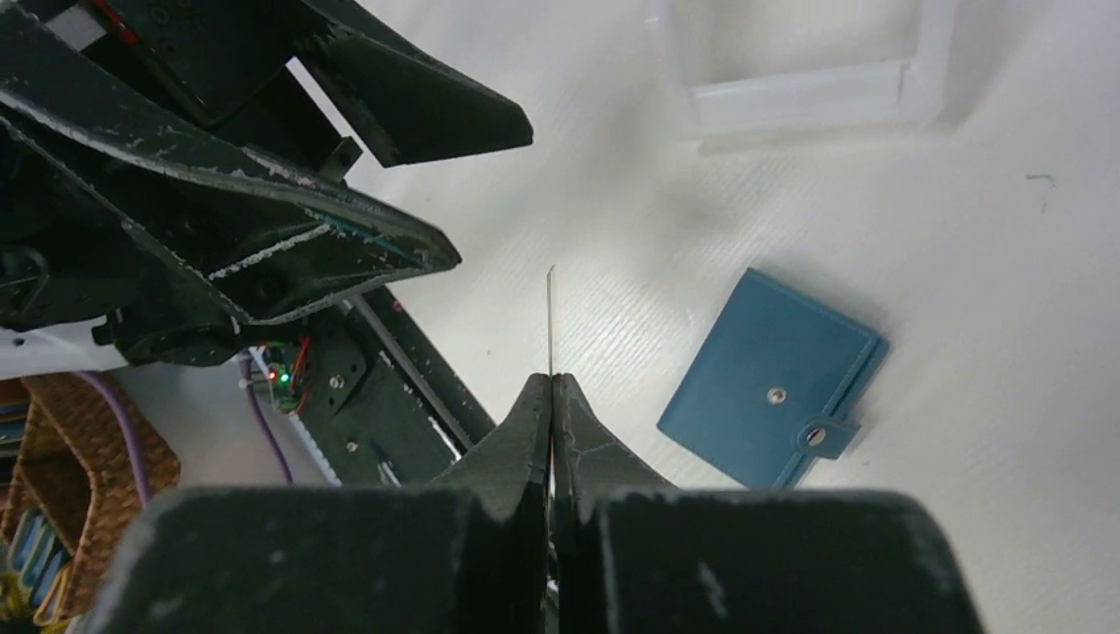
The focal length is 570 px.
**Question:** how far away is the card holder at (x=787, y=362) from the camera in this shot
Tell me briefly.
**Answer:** 295 millimetres or so.

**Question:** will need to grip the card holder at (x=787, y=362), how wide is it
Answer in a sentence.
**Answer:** It measures about 86 millimetres.

